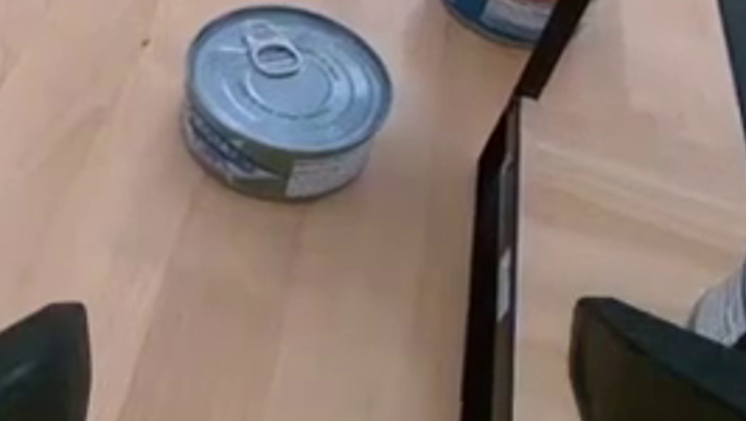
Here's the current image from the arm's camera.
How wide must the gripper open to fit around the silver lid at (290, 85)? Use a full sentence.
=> The real-world width of the silver lid at (290, 85) is close to 83 mm.
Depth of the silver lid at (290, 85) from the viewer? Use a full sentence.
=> Measured from the camera, the silver lid at (290, 85) is 372 mm away.
